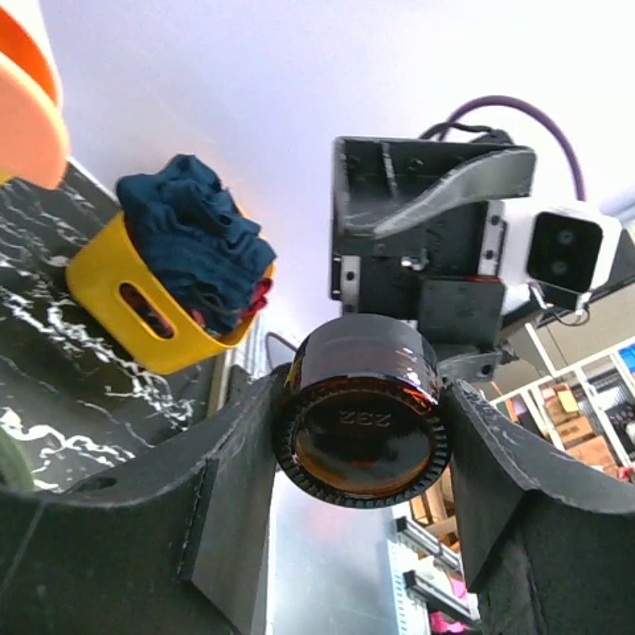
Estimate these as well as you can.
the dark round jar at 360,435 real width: 39 mm
